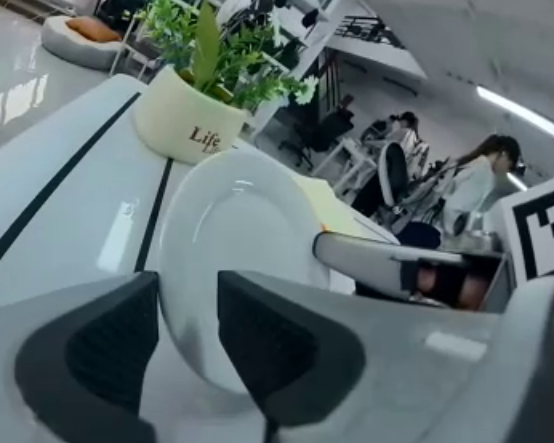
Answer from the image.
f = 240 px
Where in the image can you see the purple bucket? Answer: Can't see any purple bucket
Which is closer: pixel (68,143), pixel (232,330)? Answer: pixel (232,330)
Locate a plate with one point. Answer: (236,223)
